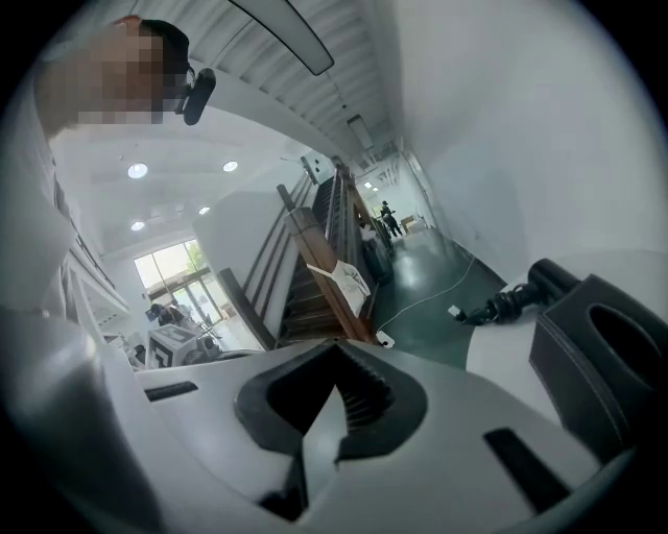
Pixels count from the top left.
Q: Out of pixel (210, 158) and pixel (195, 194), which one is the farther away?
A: pixel (195, 194)
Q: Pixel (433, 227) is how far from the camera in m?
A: 3.9m
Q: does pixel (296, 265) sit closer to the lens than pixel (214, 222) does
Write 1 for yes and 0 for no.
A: 0
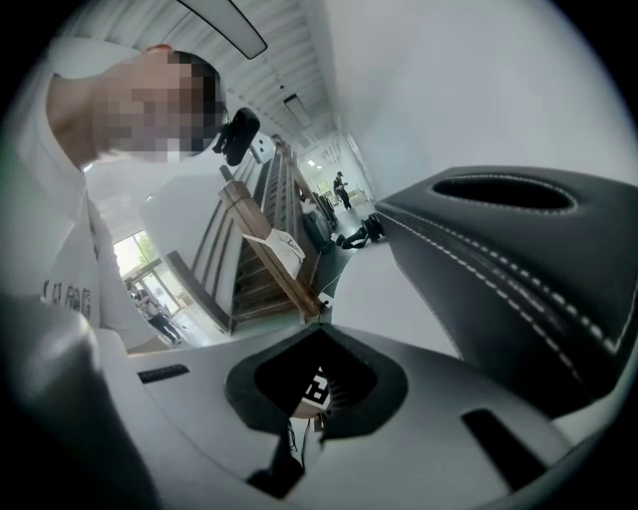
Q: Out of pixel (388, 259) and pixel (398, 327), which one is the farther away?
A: pixel (388, 259)
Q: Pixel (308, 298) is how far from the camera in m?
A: 1.3m
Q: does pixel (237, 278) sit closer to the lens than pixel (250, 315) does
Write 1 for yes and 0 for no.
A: 0
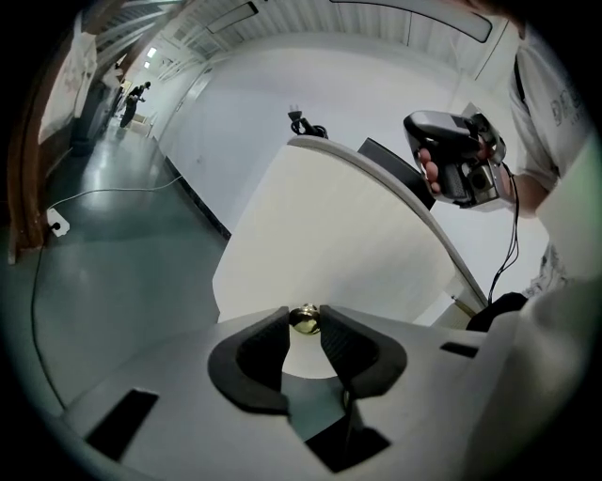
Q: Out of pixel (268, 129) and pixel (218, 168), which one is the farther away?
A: pixel (218, 168)
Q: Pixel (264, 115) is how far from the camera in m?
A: 1.0m
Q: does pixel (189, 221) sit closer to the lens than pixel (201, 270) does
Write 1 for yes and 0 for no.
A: 0
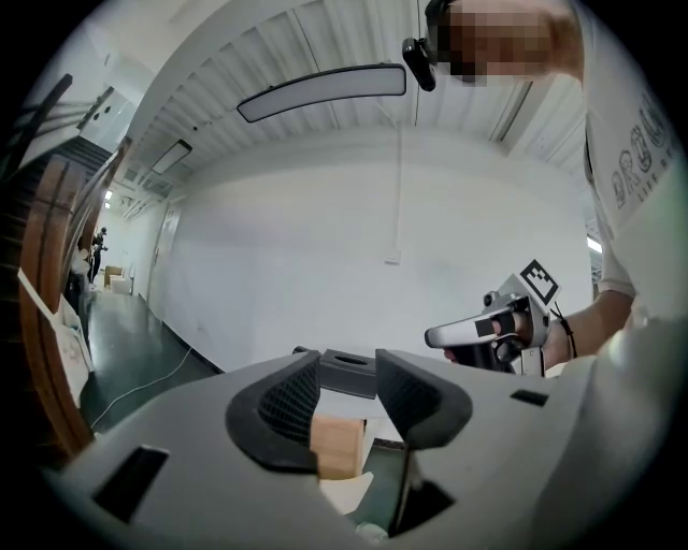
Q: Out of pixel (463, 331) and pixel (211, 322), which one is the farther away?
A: pixel (211, 322)
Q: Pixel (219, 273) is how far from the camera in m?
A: 1.3m
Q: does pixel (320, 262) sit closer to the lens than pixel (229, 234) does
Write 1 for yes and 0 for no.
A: 1
